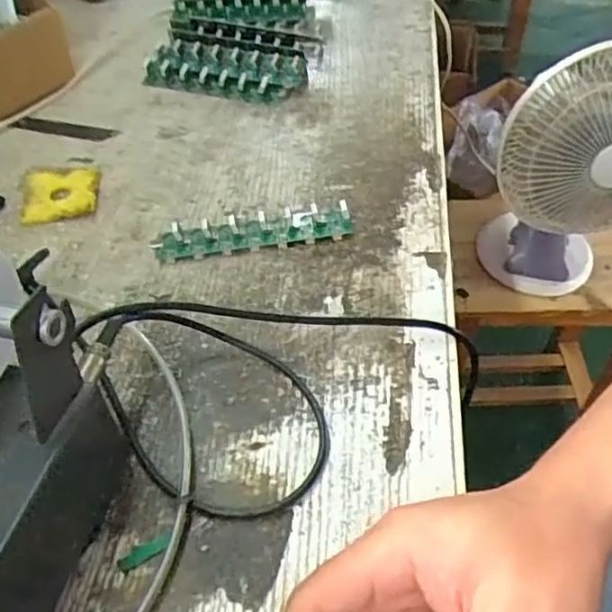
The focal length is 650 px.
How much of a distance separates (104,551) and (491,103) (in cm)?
117.6

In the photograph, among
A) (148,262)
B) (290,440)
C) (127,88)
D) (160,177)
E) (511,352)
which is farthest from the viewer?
(511,352)

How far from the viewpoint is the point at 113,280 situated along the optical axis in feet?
1.442

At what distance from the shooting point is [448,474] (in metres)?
0.340

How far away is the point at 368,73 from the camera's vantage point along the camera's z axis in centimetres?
59.8

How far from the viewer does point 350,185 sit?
49.6 cm

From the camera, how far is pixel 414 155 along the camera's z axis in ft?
1.696

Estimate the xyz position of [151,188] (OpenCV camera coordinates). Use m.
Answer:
(-0.120, -0.091, 0.504)

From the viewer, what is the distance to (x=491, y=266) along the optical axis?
861 millimetres

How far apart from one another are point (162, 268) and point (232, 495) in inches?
6.91

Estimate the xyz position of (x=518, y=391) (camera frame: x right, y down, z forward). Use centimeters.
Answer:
(35.1, 14.2, 106.8)

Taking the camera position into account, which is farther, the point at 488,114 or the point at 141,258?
the point at 488,114

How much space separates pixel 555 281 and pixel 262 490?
610 millimetres

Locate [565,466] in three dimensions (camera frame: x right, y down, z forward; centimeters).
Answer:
(11.1, 6.9, 27.6)

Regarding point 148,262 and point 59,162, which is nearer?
point 148,262

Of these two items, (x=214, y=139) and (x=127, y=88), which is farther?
(x=127, y=88)

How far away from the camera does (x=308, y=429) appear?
360 mm

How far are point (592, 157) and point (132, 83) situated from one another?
0.451 meters

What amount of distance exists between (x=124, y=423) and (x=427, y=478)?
0.553 ft

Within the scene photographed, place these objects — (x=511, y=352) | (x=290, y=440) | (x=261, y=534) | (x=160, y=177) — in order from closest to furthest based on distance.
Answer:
(x=261, y=534) < (x=290, y=440) < (x=160, y=177) < (x=511, y=352)

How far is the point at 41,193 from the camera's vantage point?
493 millimetres

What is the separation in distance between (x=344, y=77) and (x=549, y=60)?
1.585 meters

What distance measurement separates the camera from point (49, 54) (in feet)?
1.919
